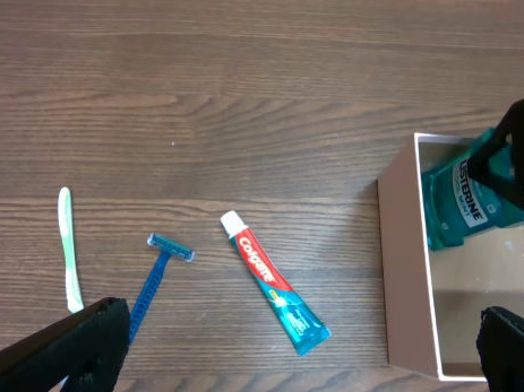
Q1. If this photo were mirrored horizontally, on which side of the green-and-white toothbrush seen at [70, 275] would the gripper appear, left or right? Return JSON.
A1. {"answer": "left"}

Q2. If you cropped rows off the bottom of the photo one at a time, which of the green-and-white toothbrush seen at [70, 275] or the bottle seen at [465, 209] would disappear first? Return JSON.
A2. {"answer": "the green-and-white toothbrush"}

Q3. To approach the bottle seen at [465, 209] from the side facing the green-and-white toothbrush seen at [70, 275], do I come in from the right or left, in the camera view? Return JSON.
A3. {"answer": "left"}

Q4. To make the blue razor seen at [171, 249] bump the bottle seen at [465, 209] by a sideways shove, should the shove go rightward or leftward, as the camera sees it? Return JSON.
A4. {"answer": "rightward"}

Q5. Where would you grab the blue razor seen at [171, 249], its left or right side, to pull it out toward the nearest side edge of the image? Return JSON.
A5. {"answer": "left"}

